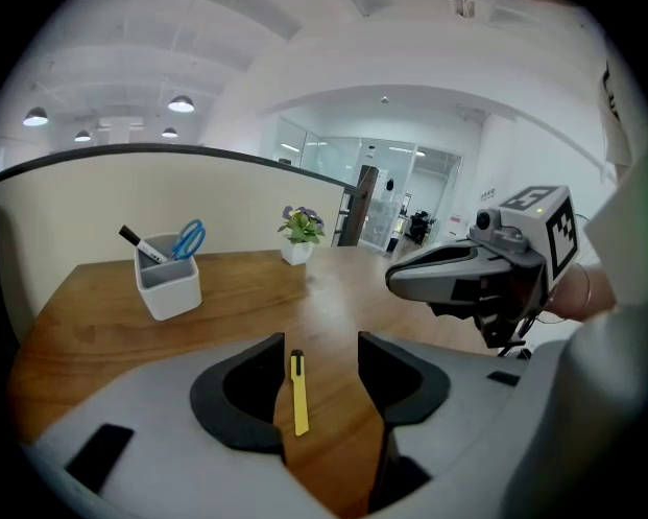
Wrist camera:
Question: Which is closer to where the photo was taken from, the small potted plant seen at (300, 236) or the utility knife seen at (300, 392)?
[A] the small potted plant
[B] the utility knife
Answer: [B] the utility knife

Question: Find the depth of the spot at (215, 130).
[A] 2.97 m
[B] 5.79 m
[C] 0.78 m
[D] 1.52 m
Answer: [A] 2.97 m

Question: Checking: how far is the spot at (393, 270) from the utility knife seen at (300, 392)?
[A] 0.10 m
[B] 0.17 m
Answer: [B] 0.17 m

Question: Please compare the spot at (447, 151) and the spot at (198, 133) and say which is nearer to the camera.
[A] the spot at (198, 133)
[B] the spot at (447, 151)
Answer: [B] the spot at (447, 151)

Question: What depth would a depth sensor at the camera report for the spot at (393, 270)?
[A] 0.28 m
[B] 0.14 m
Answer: [B] 0.14 m

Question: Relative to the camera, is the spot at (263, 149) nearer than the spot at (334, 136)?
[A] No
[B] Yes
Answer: [B] Yes

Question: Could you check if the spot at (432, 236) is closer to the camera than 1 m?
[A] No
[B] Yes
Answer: [A] No

